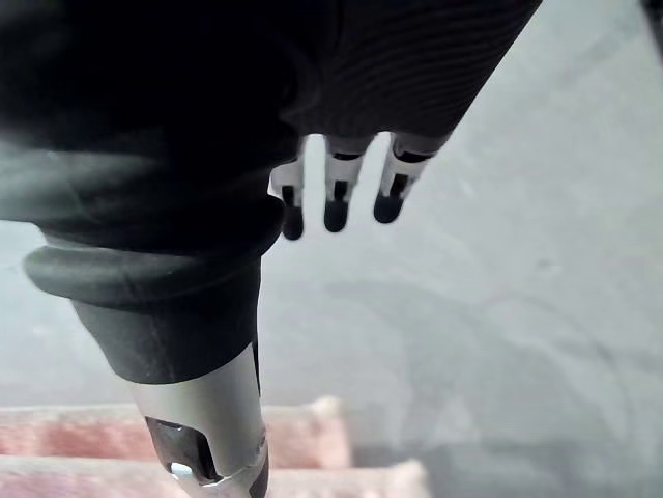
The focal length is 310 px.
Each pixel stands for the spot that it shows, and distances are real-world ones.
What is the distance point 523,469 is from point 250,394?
29.9cm

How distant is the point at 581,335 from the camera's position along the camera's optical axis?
1.071 ft

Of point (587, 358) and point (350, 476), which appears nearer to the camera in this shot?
point (350, 476)

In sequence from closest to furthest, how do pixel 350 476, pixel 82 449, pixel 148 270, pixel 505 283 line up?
pixel 148 270 < pixel 82 449 < pixel 350 476 < pixel 505 283

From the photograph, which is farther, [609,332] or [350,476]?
[609,332]

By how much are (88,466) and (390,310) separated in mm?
209

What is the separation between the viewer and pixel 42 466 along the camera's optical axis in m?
0.156

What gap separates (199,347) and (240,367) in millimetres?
14

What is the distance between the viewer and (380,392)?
9.20 inches

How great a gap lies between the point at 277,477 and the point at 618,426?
1.175ft

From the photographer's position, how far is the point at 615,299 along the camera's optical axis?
1.185ft

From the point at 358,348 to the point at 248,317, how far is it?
17.9 centimetres

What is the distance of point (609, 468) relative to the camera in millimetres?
298

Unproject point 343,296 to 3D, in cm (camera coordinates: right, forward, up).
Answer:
(1.7, 24.1, -2.7)

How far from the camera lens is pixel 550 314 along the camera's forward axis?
317mm

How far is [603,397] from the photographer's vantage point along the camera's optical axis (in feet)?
1.039

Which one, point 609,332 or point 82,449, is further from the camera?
point 609,332

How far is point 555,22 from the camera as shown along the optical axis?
47.0 centimetres

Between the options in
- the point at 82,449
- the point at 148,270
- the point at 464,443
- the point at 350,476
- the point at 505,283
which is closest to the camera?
the point at 148,270

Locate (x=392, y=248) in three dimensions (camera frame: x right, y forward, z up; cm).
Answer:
(6.1, 26.8, 1.1)

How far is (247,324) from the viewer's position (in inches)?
2.78

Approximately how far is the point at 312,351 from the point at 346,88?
189mm

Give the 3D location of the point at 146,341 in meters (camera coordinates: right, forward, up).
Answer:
(-0.032, 0.059, -0.015)
